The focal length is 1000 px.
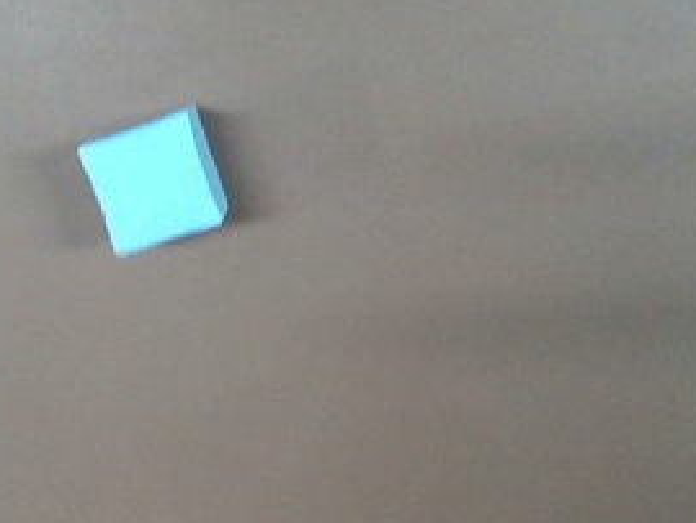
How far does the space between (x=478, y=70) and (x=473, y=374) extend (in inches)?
6.92

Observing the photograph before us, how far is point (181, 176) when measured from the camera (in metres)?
0.508

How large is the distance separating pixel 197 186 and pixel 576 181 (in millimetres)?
219

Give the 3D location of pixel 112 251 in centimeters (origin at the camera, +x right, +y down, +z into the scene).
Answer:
(-13.8, -0.6, 57.3)

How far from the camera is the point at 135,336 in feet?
1.913

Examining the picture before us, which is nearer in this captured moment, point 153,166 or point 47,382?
point 153,166

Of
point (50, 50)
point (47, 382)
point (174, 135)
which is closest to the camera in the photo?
point (174, 135)

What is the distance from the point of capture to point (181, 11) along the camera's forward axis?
1.810 ft

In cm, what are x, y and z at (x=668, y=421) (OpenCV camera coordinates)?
(19.1, 9.7, 62.1)

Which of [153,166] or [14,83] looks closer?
[153,166]

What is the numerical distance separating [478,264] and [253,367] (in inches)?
5.67

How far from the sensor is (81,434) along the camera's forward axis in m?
0.592

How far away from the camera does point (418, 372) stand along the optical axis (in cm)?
60.2

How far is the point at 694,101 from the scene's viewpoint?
58.6 cm

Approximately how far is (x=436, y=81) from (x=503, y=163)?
0.060 meters

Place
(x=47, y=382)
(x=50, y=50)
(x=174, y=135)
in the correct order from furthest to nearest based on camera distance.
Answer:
(x=47, y=382)
(x=50, y=50)
(x=174, y=135)

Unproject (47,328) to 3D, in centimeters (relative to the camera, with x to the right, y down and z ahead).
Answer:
(-17.9, 4.0, 57.8)

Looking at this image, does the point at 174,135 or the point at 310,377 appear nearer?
the point at 174,135

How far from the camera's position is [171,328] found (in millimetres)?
584

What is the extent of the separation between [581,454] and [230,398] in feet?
0.708

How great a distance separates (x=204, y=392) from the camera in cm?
59.3

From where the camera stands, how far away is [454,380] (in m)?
0.605

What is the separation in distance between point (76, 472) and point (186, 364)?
0.099 meters
